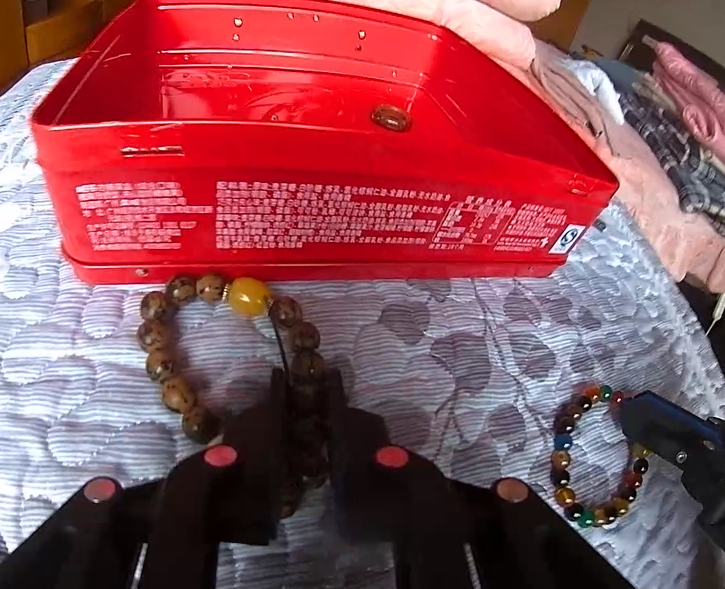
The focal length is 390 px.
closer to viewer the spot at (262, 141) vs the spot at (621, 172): spot at (262, 141)
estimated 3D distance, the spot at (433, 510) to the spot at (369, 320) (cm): 9.1
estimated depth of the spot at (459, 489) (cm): 7.8
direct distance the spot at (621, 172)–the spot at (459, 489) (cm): 94.4
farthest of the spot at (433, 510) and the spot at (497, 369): spot at (497, 369)
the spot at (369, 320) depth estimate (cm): 15.2
